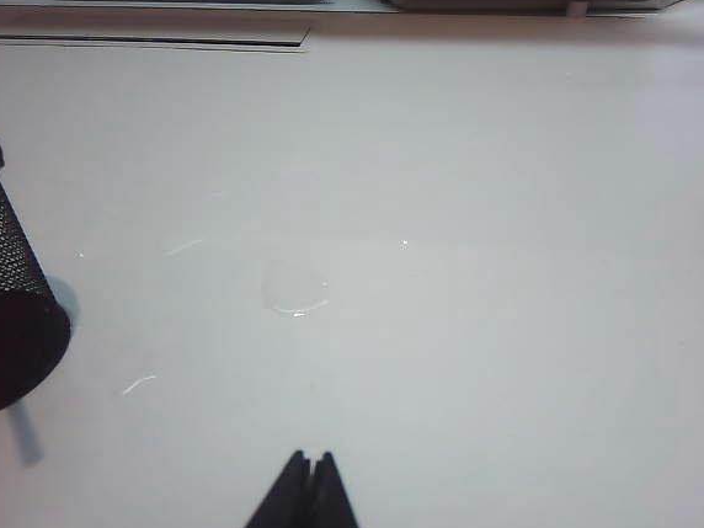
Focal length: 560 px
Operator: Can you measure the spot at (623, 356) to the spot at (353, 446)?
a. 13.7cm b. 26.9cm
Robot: a.
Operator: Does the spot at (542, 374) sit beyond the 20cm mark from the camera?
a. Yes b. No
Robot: a.
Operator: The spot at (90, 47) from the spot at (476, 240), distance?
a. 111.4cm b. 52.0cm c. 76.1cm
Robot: b.
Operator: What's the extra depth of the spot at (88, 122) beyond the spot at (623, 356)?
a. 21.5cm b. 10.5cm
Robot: a.
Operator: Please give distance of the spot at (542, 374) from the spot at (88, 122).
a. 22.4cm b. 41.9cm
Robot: b.
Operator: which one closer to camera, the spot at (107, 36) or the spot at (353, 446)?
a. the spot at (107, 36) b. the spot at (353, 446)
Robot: b.
